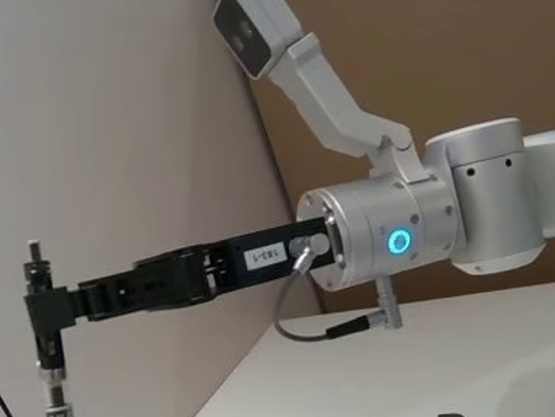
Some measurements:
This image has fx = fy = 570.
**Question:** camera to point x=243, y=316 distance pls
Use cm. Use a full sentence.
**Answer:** Point x=243, y=316 lies at roughly 80.5 cm from the camera.

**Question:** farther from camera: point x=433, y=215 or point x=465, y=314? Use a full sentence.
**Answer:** As for point x=433, y=215 and point x=465, y=314, the farther away is point x=465, y=314.

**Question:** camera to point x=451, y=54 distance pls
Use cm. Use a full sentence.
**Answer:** Measured from the camera, point x=451, y=54 is 75.0 cm away.

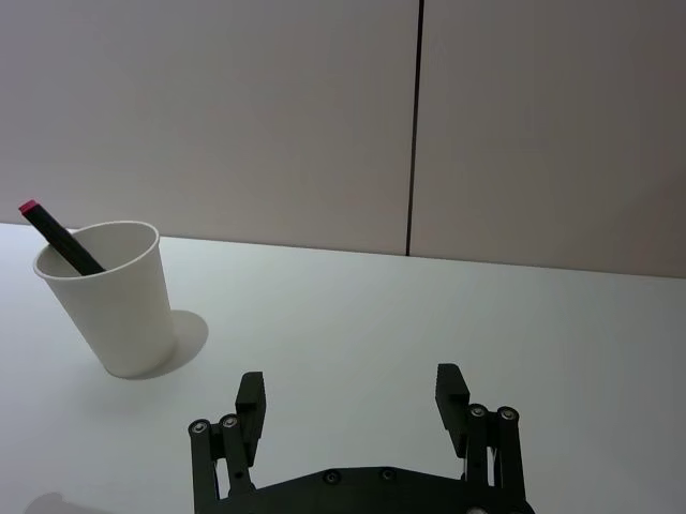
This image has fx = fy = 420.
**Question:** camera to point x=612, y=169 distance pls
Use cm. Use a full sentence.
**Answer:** Point x=612, y=169 lies at roughly 41.1 cm from the camera.

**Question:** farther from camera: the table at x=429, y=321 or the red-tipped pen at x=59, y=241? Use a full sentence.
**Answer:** As for the table at x=429, y=321 and the red-tipped pen at x=59, y=241, the farther away is the table.

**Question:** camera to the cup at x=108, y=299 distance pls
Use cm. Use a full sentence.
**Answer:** Measured from the camera, the cup at x=108, y=299 is 30.7 cm away.

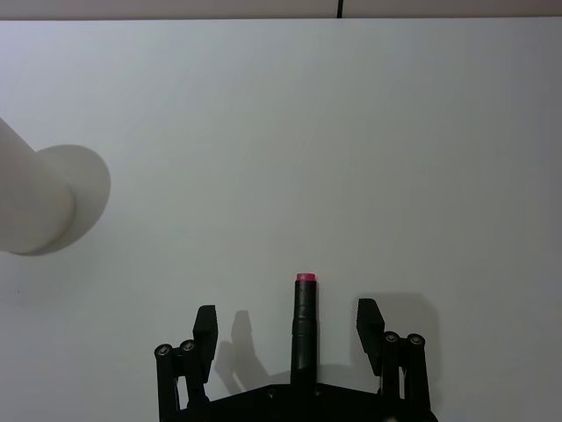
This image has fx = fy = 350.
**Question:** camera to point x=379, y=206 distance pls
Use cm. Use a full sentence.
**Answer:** Point x=379, y=206 lies at roughly 25.2 cm from the camera.

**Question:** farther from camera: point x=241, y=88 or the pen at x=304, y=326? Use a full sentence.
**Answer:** As for point x=241, y=88 and the pen at x=304, y=326, the farther away is point x=241, y=88.

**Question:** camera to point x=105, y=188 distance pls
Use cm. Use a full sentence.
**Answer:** Measured from the camera, point x=105, y=188 is 26.8 cm away.

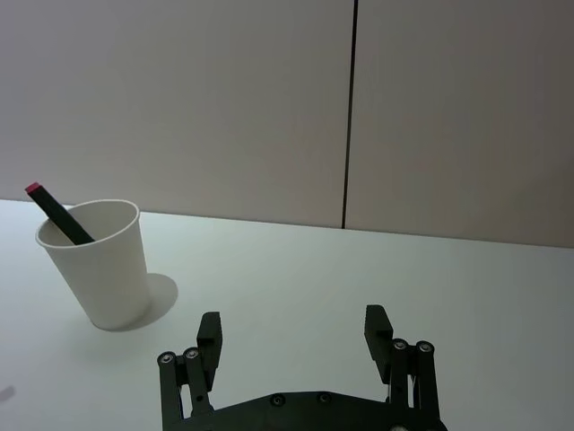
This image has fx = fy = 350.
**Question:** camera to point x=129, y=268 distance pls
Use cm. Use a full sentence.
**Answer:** Point x=129, y=268 lies at roughly 33.8 cm from the camera.

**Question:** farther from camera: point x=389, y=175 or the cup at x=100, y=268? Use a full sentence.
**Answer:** As for point x=389, y=175 and the cup at x=100, y=268, the farther away is point x=389, y=175.

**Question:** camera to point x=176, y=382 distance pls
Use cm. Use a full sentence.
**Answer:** Measured from the camera, point x=176, y=382 is 13.8 cm away.

